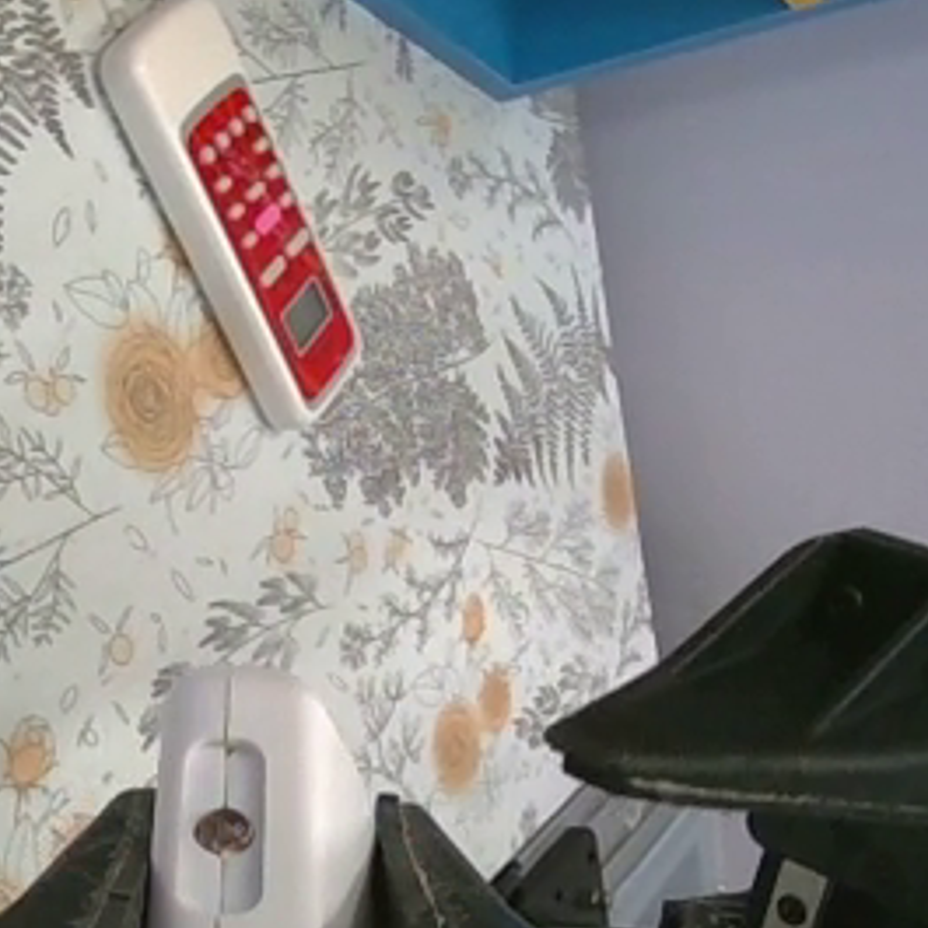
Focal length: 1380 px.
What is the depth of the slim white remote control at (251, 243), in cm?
42.3
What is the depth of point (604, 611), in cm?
69.5
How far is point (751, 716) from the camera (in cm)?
19.0
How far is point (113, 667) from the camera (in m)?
0.40
